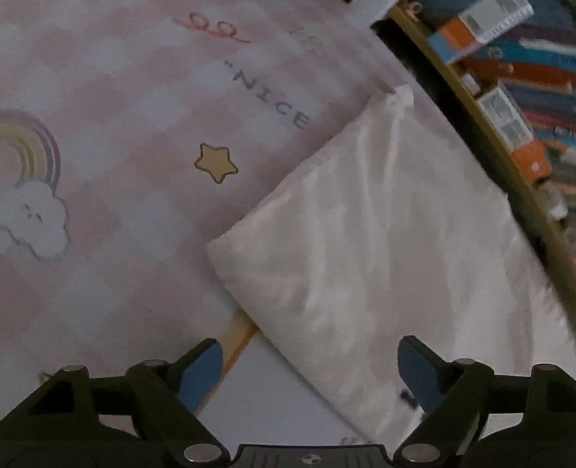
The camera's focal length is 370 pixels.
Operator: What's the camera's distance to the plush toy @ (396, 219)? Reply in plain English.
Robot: I don't see the plush toy anywhere in the frame.
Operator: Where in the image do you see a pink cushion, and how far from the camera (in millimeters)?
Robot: The camera can't see the pink cushion from here.
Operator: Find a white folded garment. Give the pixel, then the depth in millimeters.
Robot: (361, 234), 244 mm
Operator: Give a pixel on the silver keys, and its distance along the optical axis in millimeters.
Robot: I can't find the silver keys in this picture.
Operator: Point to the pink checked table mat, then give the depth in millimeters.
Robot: (62, 59), 166 mm
